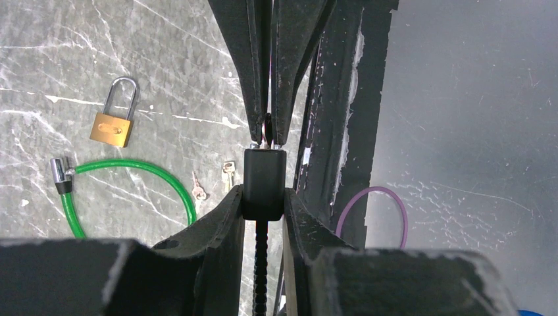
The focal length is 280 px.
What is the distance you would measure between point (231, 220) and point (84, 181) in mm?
481

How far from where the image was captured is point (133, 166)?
46.2 cm

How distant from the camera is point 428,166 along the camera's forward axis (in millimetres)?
486

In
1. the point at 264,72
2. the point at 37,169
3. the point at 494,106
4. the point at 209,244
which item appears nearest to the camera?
the point at 209,244

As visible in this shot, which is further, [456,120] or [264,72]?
[456,120]

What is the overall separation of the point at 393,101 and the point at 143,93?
42.5 cm

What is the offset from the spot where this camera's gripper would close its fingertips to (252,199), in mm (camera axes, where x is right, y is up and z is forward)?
(-5, 1, -30)

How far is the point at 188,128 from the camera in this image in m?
0.476

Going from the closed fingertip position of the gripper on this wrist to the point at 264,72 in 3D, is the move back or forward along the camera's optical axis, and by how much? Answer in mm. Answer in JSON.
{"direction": "back", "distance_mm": 35}

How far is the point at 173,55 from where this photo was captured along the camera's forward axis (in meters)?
0.479

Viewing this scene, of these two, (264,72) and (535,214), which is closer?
(264,72)

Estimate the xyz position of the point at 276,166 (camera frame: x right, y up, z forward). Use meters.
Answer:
(-0.001, -0.003, 0.119)

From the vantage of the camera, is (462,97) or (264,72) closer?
(264,72)

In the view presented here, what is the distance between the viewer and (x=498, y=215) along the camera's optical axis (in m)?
0.489

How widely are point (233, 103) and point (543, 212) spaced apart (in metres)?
0.573

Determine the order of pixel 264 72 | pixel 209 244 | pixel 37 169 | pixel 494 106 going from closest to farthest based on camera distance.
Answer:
pixel 209 244
pixel 264 72
pixel 37 169
pixel 494 106

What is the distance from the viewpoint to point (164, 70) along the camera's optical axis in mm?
477

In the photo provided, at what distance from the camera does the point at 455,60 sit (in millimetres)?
494

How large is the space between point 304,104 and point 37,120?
44.8cm

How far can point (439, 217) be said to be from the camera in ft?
1.587

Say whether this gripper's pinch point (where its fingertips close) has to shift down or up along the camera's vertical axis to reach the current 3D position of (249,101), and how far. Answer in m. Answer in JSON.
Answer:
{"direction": "up", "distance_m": 0.042}

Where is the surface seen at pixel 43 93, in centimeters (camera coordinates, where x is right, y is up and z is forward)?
(-39.2, 11.0, 46.9)

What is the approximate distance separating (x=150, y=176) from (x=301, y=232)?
444 millimetres

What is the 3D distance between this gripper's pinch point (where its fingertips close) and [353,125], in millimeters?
367

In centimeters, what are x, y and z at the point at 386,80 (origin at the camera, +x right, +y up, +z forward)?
(18.6, 13.6, 48.7)

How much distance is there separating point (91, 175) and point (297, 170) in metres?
0.343

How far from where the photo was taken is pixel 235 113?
0.480 metres
